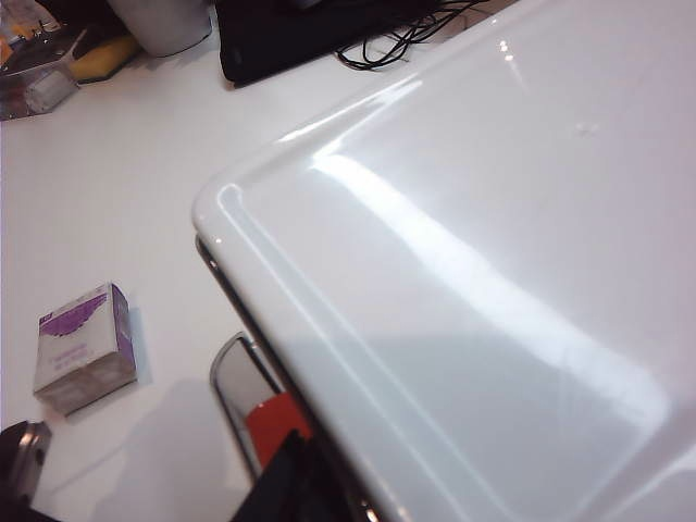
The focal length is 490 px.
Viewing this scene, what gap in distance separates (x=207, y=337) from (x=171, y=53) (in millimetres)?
628

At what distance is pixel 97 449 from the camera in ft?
0.94

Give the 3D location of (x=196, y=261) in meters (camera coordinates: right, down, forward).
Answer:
(-0.124, 0.002, 0.387)

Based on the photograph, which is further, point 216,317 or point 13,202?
point 13,202

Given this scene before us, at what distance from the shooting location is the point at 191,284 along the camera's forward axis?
369 millimetres

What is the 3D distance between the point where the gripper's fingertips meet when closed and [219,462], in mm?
187

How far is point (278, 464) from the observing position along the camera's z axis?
0.09 meters

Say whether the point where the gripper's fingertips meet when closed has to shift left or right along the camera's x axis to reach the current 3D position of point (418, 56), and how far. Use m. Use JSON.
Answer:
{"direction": "right", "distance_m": 0.078}

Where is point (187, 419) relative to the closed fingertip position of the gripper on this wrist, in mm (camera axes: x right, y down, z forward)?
(-86, 54, 187)

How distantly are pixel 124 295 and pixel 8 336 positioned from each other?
97 millimetres

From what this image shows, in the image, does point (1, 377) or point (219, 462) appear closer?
point (219, 462)

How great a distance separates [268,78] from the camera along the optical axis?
609 mm

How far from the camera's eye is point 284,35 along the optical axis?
0.63 metres

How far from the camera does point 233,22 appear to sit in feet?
2.39

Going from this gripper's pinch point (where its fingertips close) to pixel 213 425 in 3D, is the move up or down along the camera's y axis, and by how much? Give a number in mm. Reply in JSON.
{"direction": "down", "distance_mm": 55}

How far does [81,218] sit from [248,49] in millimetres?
293

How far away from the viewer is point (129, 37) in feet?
2.73

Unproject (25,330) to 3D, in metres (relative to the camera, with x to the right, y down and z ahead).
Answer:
(-0.254, 0.055, 0.384)

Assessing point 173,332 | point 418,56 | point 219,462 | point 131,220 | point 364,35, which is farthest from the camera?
point 364,35

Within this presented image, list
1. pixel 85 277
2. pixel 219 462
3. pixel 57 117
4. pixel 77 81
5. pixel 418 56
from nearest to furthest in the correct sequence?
1. pixel 219 462
2. pixel 85 277
3. pixel 418 56
4. pixel 57 117
5. pixel 77 81

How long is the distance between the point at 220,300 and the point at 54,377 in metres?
0.11

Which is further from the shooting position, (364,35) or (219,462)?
(364,35)

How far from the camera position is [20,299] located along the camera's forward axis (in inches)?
16.40

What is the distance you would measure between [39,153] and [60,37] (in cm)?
36.1

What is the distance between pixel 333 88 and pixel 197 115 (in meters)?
0.17

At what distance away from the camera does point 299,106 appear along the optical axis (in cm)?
53.3

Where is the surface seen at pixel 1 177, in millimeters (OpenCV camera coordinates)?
(-442, -102, 621)
